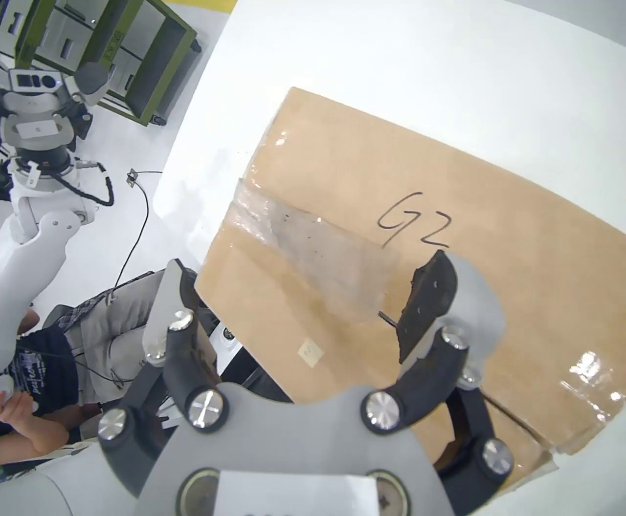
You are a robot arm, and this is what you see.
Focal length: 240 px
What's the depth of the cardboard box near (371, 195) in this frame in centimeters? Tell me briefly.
17.0 centimeters from the camera.
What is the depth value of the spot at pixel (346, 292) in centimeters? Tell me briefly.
Approximately 18.1 centimeters.
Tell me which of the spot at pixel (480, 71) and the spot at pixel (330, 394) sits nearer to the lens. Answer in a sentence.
The spot at pixel (330, 394) is closer to the camera.
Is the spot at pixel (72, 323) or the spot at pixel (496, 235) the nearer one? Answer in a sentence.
The spot at pixel (496, 235) sits closer.
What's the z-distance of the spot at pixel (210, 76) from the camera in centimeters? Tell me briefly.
Estimated at 47.7 centimeters.
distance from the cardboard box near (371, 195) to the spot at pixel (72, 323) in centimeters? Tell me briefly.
Around 106.3 centimeters.
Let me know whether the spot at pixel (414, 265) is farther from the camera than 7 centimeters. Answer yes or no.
yes
